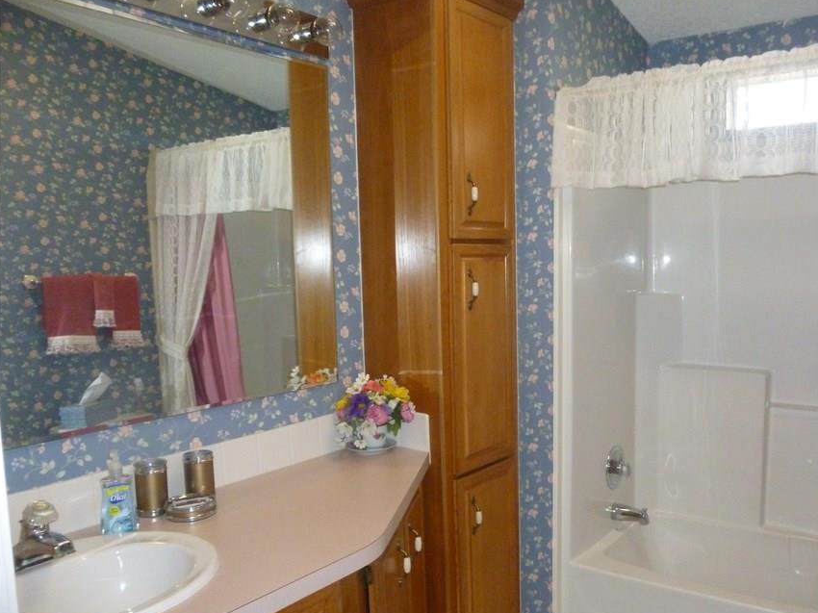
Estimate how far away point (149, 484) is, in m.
1.625
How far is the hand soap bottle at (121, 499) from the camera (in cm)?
157.4
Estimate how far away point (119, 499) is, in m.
1.554
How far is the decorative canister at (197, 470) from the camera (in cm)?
174.1
